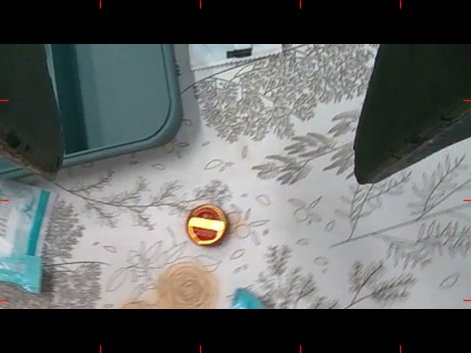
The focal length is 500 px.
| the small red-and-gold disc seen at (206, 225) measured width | 0.026 meters |
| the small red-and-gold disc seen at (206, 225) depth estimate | 0.300 meters |
